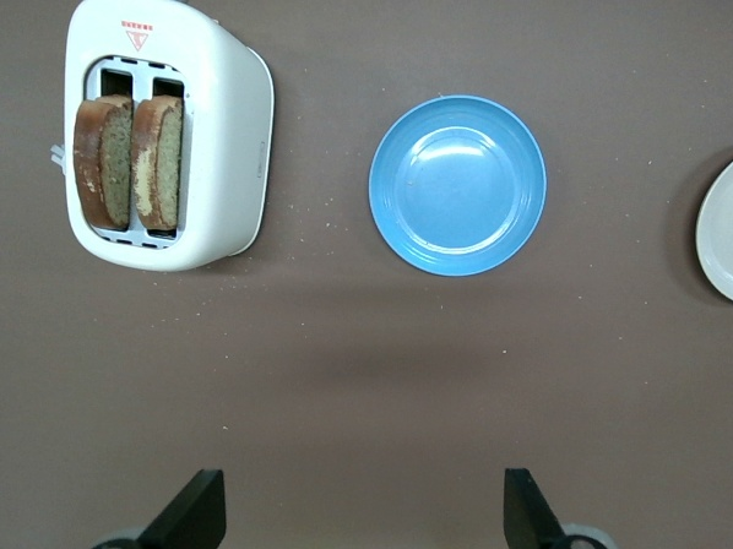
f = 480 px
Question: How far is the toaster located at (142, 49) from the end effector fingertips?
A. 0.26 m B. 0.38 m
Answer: B

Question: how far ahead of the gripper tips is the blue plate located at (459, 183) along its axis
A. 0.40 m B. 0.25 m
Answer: A

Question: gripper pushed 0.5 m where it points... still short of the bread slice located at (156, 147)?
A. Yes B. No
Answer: B

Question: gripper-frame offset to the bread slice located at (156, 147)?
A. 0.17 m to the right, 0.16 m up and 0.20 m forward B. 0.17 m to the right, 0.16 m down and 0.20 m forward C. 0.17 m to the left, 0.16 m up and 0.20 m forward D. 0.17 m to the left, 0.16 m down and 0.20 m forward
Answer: C

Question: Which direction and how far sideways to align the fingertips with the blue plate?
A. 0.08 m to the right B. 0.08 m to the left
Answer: A

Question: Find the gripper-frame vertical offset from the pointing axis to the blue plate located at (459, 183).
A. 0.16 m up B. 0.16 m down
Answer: A

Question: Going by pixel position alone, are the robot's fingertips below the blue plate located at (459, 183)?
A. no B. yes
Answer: B

